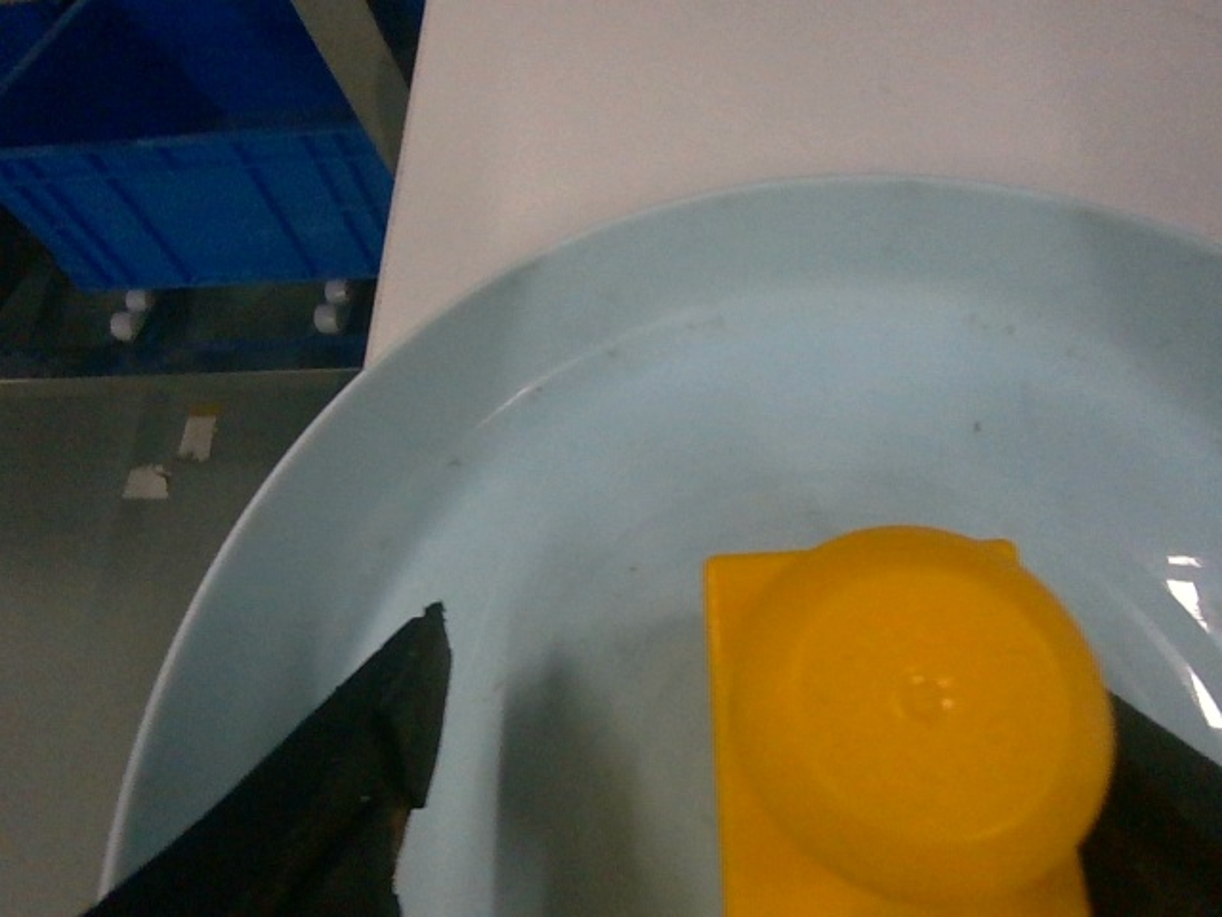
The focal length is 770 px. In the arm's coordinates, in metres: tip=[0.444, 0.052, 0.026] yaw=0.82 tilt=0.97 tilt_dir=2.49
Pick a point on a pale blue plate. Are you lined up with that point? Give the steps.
Pale blue plate: pixel (631, 383)
Where the gripper would land, going straight down: (691, 648)
Offset right in the image ~ -0.008 m
Offset up in the image ~ 0.045 m
Image right, in the arm's axes = (cos(yaw), sin(yaw)) = (cos(0.82), sin(0.82)) = (0.682, 0.731)
Image up, in the arm's axes = (-sin(yaw), cos(yaw)) = (-0.731, 0.682)
Move = offset right * image right + offset up * image up = -0.008 * (0.682, 0.731) + 0.045 * (-0.731, 0.682) = (-0.038, 0.025) m
Goal = tip + move = (0.444, 0.052) + (-0.038, 0.025) = (0.406, 0.077) m
Distance to move = sqrt((-0.038)**2 + 0.025**2) = 0.045 m
Lined up (within 0.02 m)? 0.045 >= 0.02, so no
